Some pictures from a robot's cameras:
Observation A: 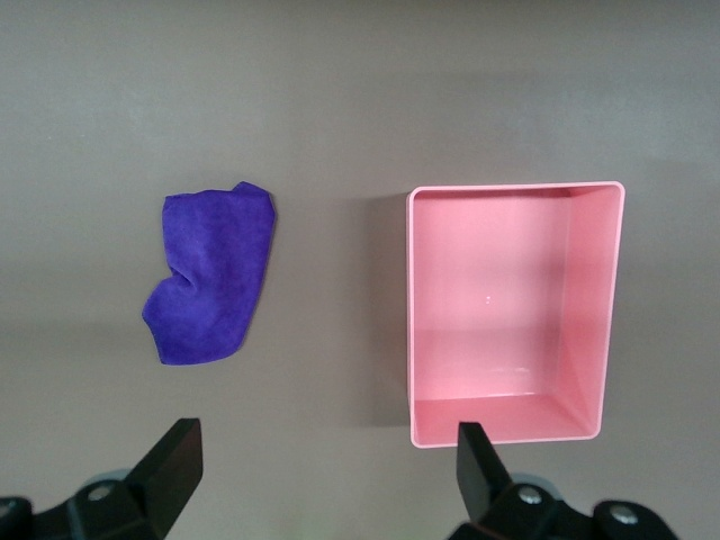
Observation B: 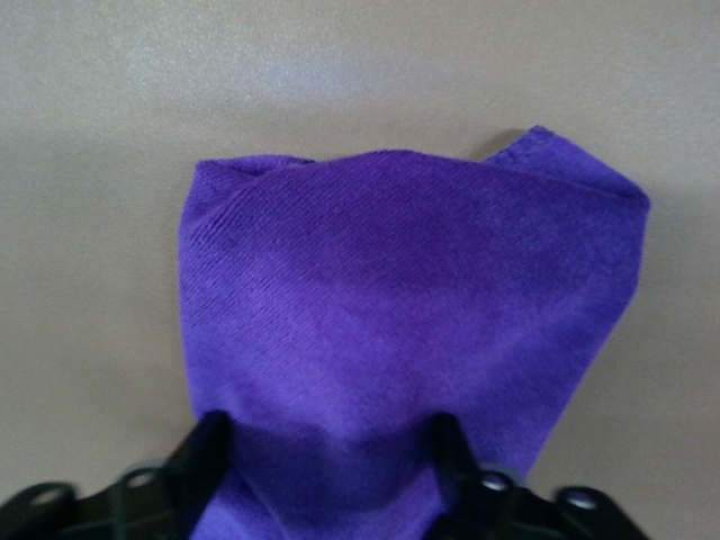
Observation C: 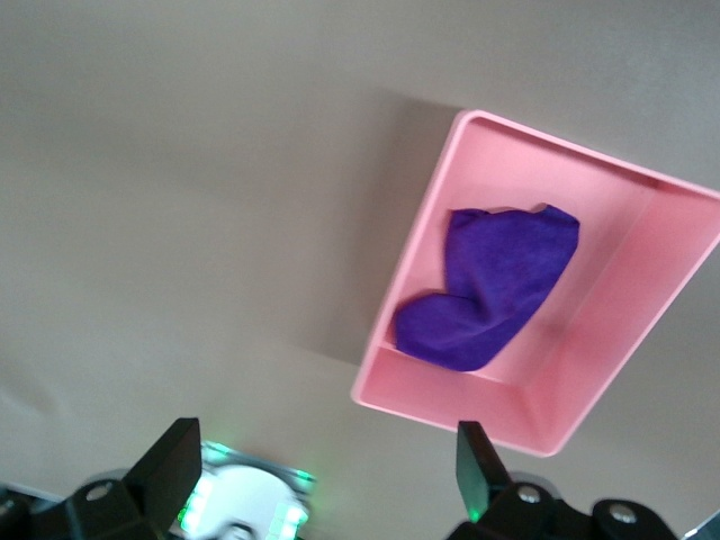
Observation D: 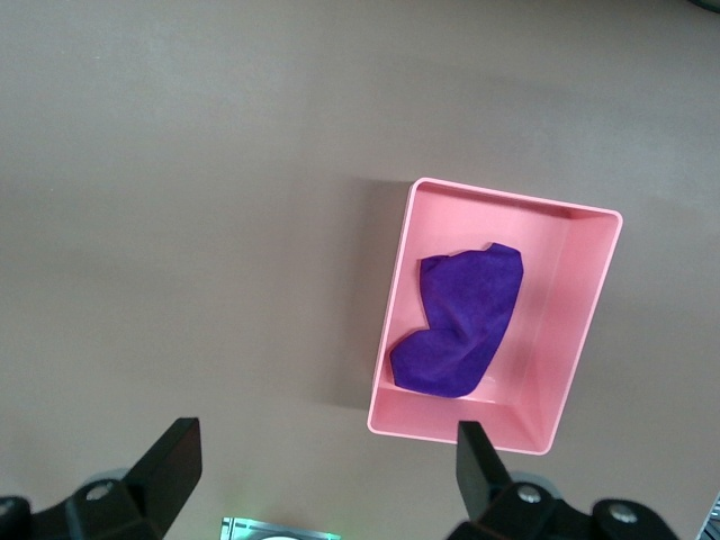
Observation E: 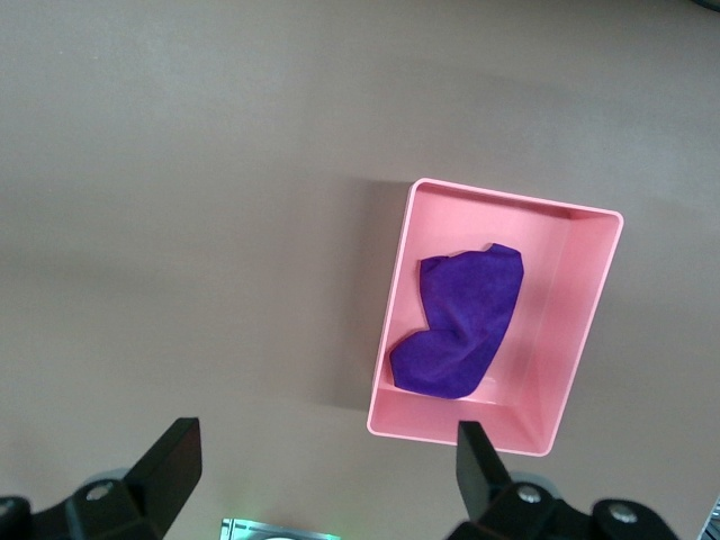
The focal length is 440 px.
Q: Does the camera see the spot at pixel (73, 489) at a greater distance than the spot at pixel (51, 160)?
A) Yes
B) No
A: A) Yes
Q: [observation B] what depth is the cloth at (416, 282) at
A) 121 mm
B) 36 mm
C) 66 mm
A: A) 121 mm
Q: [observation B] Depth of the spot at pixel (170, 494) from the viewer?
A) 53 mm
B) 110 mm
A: B) 110 mm
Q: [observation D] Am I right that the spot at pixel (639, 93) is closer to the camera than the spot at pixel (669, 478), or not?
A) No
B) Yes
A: B) Yes
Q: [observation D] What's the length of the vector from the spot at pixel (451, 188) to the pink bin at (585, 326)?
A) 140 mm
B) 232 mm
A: B) 232 mm
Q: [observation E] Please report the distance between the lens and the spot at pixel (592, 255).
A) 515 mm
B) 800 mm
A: A) 515 mm
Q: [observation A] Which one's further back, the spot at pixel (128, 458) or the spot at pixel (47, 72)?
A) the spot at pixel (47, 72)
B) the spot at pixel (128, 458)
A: B) the spot at pixel (128, 458)
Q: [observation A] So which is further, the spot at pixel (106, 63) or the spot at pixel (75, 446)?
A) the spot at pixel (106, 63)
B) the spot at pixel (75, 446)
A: B) the spot at pixel (75, 446)
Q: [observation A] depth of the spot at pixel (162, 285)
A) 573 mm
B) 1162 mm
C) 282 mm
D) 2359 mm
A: A) 573 mm
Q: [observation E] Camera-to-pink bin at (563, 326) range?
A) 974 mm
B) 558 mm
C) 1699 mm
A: B) 558 mm
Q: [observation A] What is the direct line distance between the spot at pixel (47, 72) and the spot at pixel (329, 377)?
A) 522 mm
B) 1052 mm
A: A) 522 mm
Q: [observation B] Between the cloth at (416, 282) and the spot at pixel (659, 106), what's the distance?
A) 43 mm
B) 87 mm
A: B) 87 mm
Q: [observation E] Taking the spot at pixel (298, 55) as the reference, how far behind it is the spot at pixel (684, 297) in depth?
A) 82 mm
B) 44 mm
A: A) 82 mm
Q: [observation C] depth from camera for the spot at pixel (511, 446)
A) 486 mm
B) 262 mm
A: A) 486 mm
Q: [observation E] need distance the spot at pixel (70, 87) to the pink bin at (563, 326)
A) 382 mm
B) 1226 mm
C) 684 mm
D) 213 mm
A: C) 684 mm
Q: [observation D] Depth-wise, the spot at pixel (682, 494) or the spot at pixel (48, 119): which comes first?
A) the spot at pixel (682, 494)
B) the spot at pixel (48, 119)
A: B) the spot at pixel (48, 119)
